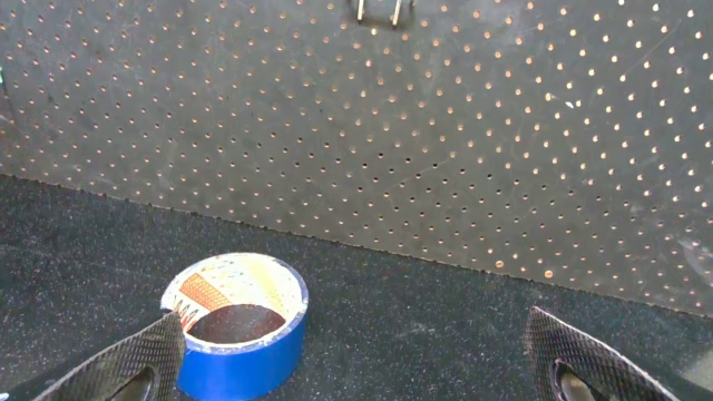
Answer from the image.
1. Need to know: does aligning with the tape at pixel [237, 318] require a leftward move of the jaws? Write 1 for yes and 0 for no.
1
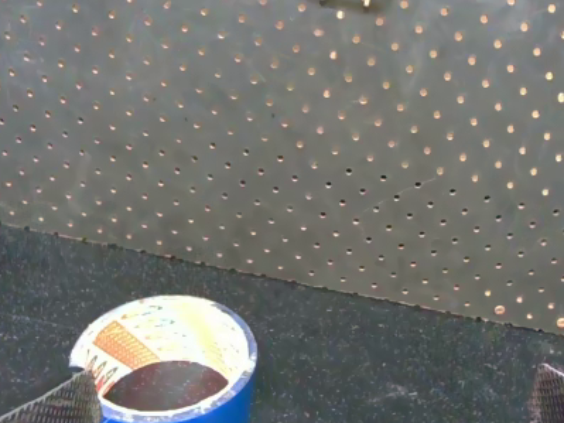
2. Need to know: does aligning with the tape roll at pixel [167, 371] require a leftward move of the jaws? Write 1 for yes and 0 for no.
1
